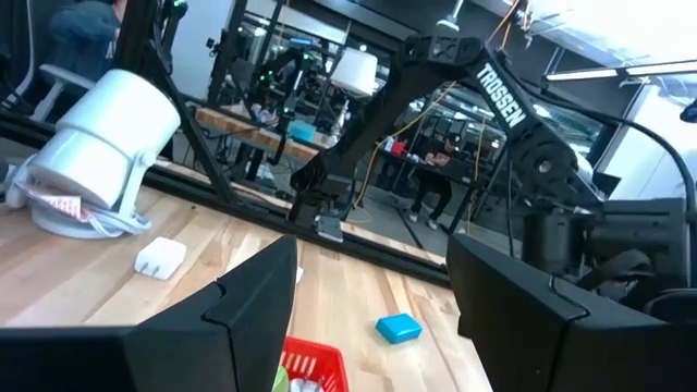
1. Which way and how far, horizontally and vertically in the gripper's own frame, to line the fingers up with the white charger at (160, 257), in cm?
In the gripper frame, pointing the fingers straight at the white charger at (160, 257) calls for a shift of 22 cm to the left and 16 cm down.
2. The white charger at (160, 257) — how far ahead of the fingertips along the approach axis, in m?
I'd say 0.25 m.
